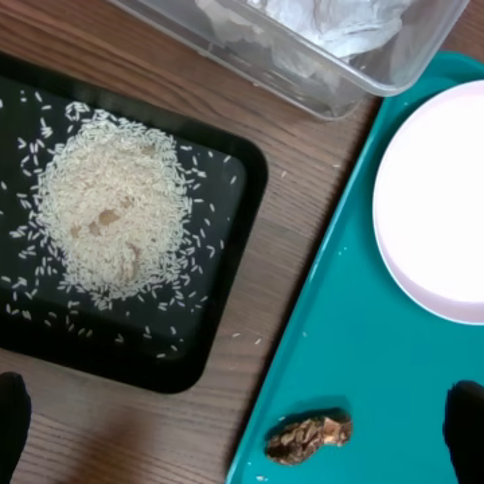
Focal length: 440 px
> Which way is the teal tray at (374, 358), left or right of the gripper jaws?
right
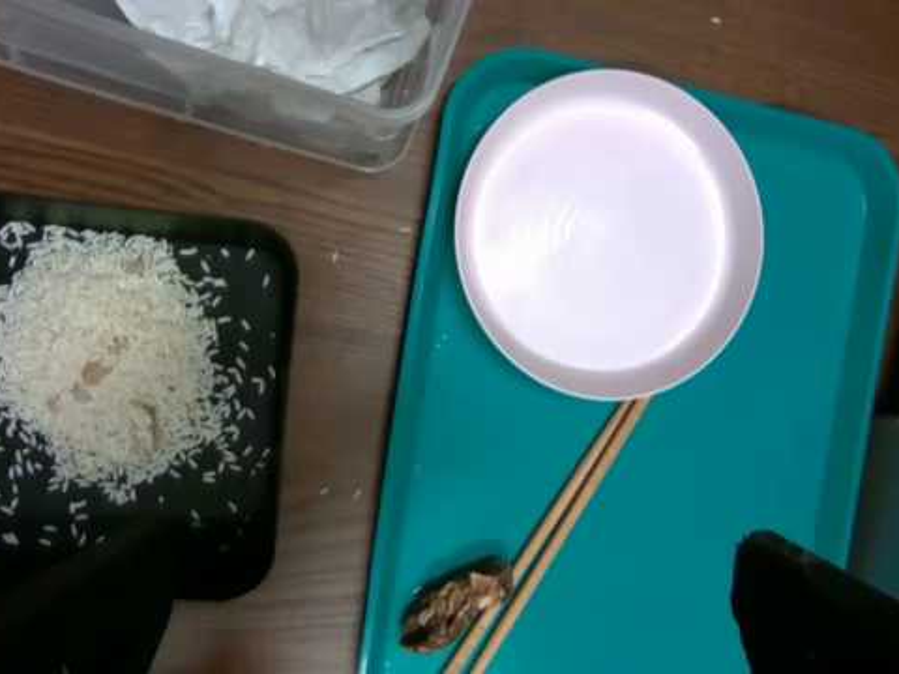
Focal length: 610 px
> Which way is the white tissue, left or right of the gripper jaws?
left
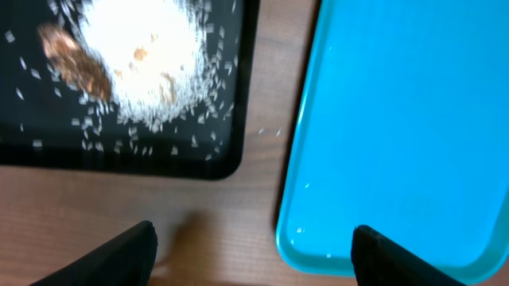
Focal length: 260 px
> Which way is the teal tray at (398, 169), left or right of the gripper jaws?
right
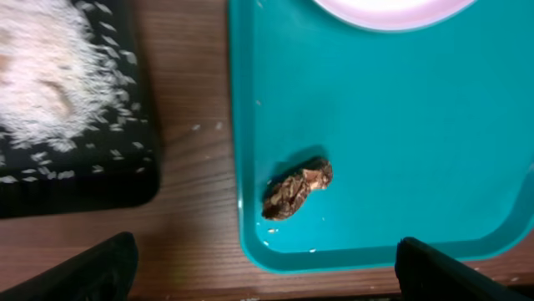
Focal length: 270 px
> Which way is the teal tray at (406, 104), left or right of the gripper jaws?
right
